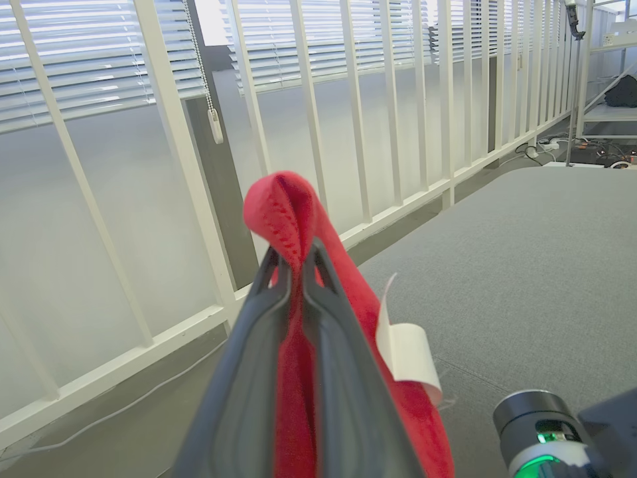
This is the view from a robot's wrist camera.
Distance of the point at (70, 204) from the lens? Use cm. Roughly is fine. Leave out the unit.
71
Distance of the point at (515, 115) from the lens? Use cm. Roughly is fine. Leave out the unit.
184
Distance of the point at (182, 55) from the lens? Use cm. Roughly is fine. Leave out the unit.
69
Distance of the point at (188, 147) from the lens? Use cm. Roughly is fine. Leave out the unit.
62
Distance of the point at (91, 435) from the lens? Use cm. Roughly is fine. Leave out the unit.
70
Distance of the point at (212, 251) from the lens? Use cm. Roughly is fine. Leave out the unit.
69
